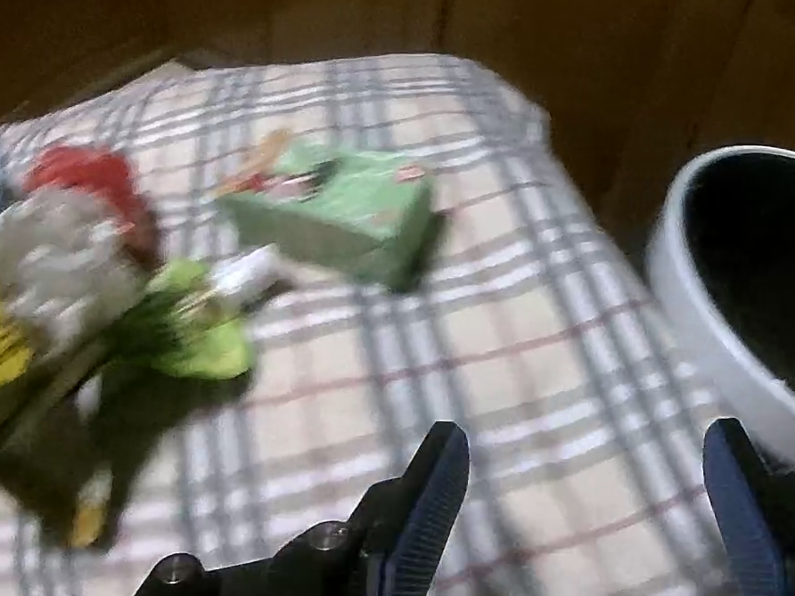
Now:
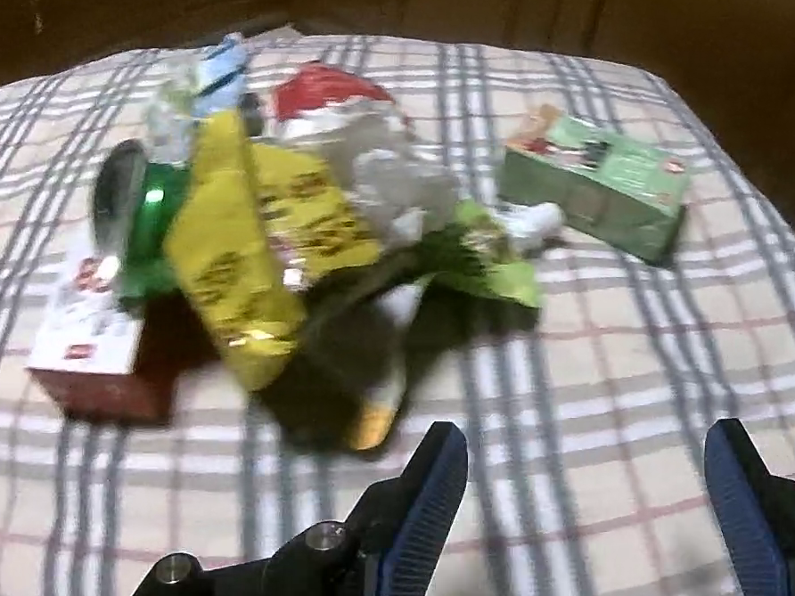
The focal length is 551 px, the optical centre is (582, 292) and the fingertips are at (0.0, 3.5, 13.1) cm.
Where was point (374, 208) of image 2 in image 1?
[35, 311]
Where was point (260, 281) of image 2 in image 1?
out of view
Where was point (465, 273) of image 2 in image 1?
[157, 351]
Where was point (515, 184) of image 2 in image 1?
[250, 227]
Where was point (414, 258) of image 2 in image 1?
[106, 344]
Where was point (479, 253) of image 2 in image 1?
[184, 322]
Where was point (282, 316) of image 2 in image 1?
out of view
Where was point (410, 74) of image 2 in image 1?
[179, 119]
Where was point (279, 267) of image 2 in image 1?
out of view
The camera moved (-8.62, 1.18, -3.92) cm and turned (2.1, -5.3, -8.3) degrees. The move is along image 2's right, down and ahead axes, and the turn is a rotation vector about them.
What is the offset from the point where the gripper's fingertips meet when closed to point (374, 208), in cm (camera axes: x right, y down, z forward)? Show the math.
Match in image 1: (35, 311)
Lens distortion: too large to triangulate
Estimated depth ≈ 15.0 cm
Right of the camera ≈ -6.0 cm
Down from the camera ≈ -2.5 cm
Offset = (right, down, depth) - fingertips = (-6.0, -2.5, 15.0) - (0.0, 3.5, 13.1) = (-6.0, -6.0, 1.9) cm
Would the fingertips close on that exact spot? no
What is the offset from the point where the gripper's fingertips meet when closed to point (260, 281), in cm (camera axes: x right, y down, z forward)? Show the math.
Match in image 1: out of view, so can't triangulate
Estimated depth ≈ 12.0 cm
Right of the camera ≈ -8.0 cm
Down from the camera ≈ -0.3 cm
Offset = (right, down, depth) - fingertips = (-8.0, -0.3, 12.0) - (0.0, 3.5, 13.1) = (-8.0, -3.8, -1.1) cm
Would the fingertips close on that exact spot? no
